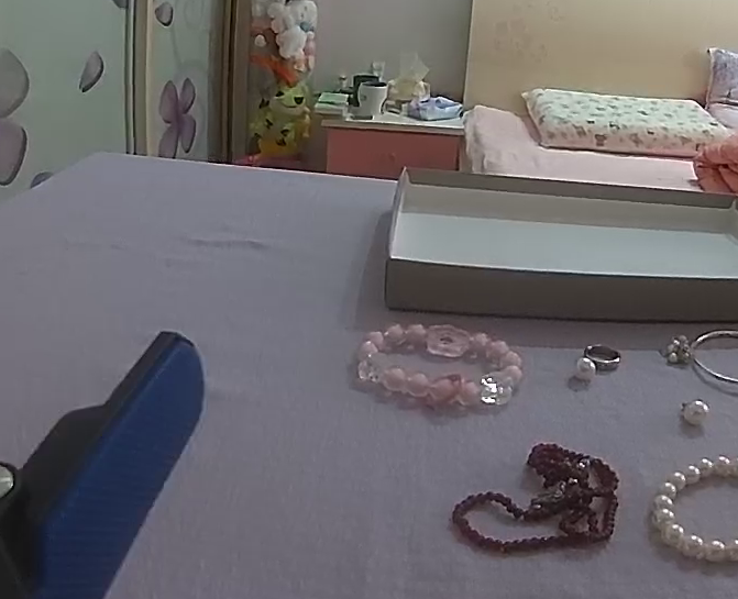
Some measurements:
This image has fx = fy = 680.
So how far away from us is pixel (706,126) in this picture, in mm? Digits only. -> 1964
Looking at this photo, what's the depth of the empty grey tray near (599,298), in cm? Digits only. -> 41.6
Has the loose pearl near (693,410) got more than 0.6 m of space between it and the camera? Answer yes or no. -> no
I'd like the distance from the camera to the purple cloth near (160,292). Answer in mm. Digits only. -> 433
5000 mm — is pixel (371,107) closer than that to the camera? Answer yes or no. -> yes
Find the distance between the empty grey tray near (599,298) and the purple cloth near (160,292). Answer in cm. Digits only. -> 28.4
